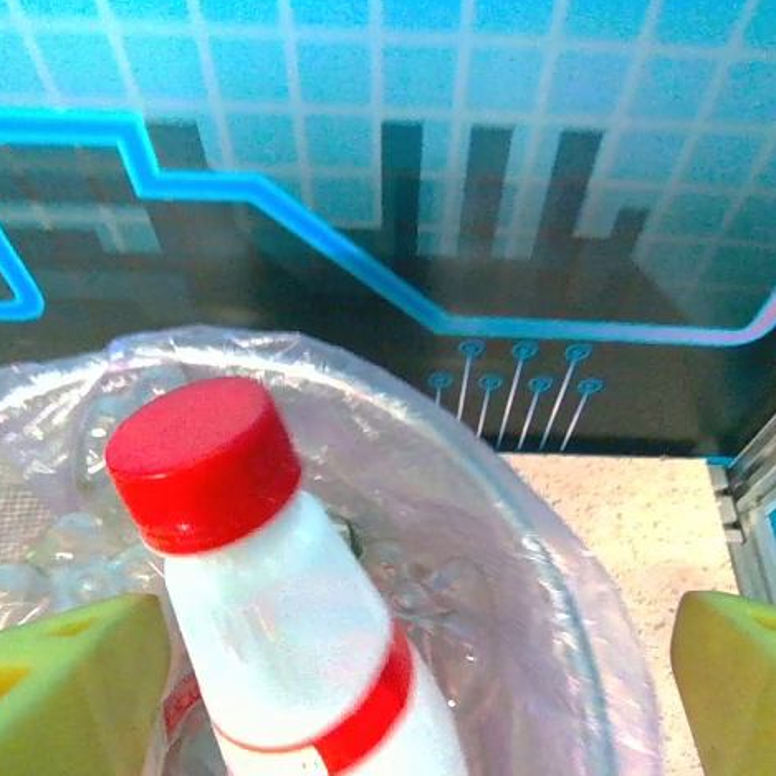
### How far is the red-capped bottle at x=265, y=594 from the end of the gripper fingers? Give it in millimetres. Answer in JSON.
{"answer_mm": 29}

